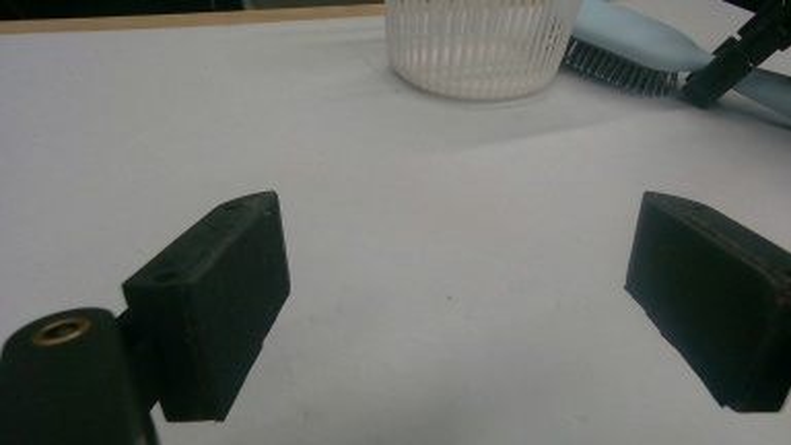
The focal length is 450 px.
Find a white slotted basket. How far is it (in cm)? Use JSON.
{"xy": [474, 48], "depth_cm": 27.1}
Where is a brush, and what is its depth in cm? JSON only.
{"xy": [629, 52], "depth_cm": 32.1}
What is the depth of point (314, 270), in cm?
17.5
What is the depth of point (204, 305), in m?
0.070
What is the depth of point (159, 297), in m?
0.066
